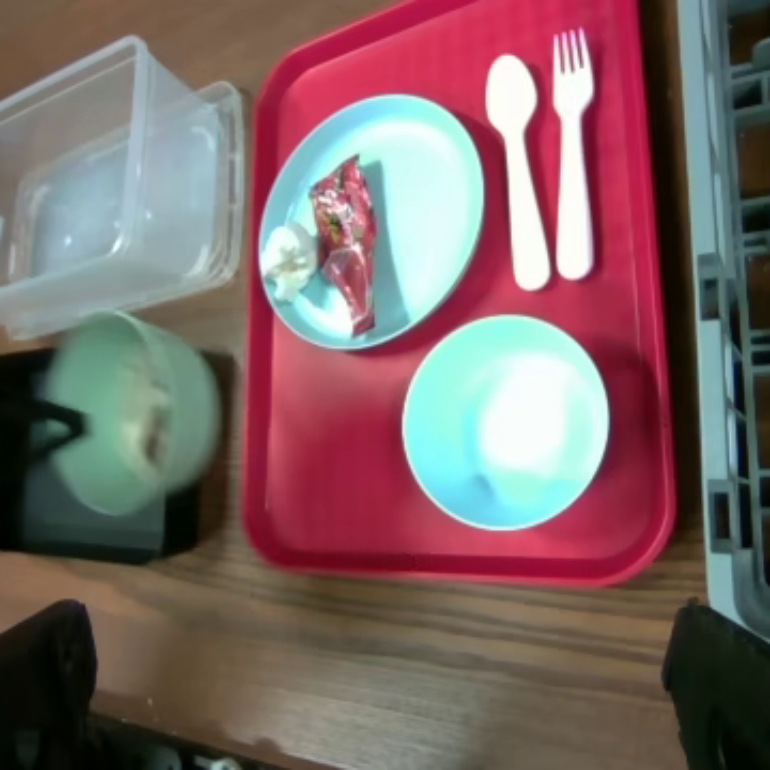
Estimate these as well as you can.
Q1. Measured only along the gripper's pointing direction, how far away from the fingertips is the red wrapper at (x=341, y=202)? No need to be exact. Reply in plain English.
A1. Along the tool axis, the red wrapper at (x=341, y=202) sits beyond the tool tip by 18 inches.

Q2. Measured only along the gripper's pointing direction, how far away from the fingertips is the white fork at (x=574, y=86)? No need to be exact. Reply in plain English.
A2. Along the tool axis, the white fork at (x=574, y=86) sits beyond the tool tip by 16 inches.

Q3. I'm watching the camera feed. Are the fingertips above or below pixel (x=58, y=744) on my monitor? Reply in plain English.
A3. The fingertips appear above pixel (x=58, y=744) in the camera image.

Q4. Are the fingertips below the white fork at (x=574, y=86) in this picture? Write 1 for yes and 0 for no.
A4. 1.

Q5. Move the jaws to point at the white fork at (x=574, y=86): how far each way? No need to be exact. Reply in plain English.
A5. The sideways and vertical offset from the gripper's axis to the white fork at (x=574, y=86) is 5 inches right and 2 inches up.

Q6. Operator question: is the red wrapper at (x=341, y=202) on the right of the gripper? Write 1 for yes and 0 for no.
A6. 0

